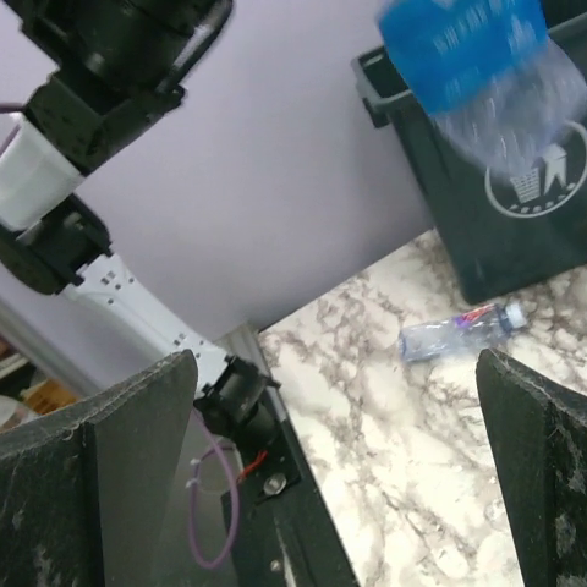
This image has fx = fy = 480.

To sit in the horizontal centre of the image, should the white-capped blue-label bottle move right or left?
Left.
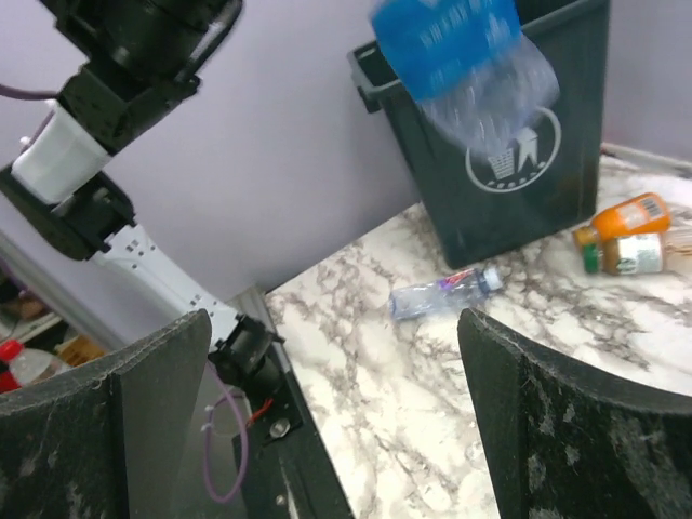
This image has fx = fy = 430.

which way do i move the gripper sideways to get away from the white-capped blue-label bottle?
Left.
